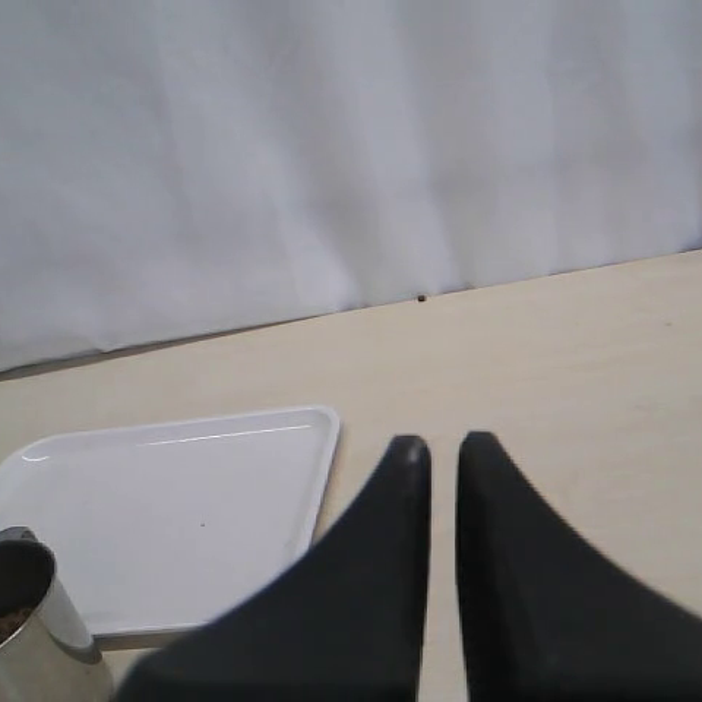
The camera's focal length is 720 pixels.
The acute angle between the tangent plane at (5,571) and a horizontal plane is 79°.
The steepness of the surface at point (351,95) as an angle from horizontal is 86°.
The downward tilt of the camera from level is 28°.
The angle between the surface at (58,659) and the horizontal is 90°.
